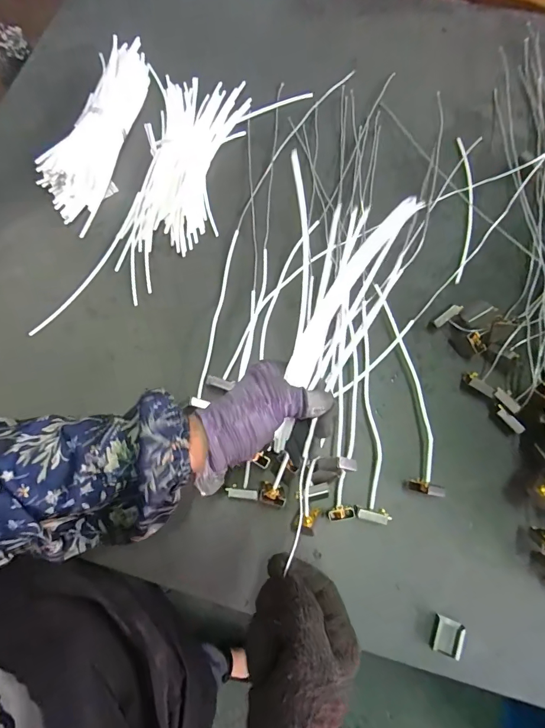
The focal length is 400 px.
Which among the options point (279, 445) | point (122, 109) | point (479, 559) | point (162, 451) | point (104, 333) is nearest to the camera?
point (162, 451)

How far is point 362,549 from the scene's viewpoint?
437 mm

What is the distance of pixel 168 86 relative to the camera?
0.636 m

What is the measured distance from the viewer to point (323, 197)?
0.569m

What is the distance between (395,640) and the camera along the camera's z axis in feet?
1.341

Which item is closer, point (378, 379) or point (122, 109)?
point (378, 379)

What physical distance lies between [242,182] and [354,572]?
52.7cm

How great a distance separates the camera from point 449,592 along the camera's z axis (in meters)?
0.421

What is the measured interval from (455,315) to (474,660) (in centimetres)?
36.4

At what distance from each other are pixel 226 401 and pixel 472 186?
46.5 cm

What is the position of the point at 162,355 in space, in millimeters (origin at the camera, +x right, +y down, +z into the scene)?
(-145, -11, 523)

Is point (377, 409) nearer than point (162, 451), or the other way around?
point (162, 451)

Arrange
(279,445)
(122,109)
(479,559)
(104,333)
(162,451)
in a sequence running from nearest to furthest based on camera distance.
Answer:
1. (162,451)
2. (279,445)
3. (479,559)
4. (104,333)
5. (122,109)

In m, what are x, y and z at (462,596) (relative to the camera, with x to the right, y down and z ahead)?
(0.201, 0.247, 0.421)

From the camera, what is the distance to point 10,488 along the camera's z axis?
0.280 m

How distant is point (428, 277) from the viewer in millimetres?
517

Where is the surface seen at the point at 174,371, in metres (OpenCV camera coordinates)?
(-0.128, 0.010, 0.515)

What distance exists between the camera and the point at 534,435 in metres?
0.440

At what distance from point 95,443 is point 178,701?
33.0 cm

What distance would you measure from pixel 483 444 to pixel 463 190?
13.36 inches

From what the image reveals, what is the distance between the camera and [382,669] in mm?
963

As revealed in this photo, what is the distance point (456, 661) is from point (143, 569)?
1.092 ft

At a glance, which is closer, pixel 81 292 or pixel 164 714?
pixel 164 714
